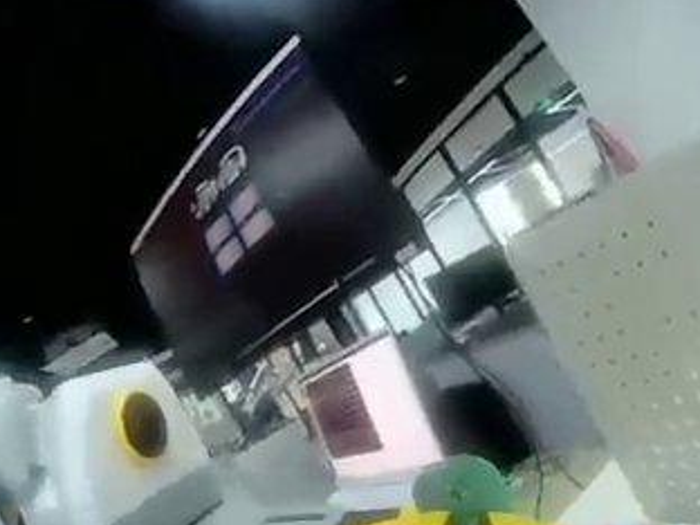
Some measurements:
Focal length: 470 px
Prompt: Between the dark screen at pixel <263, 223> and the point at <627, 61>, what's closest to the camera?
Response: dark screen at pixel <263, 223>

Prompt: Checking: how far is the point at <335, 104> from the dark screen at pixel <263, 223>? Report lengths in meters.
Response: 0.208

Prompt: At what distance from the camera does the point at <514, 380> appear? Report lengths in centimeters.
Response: 250.3

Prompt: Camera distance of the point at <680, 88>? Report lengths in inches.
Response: 78.4

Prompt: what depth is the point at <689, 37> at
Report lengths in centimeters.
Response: 186.4

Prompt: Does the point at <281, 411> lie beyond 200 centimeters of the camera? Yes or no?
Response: Yes

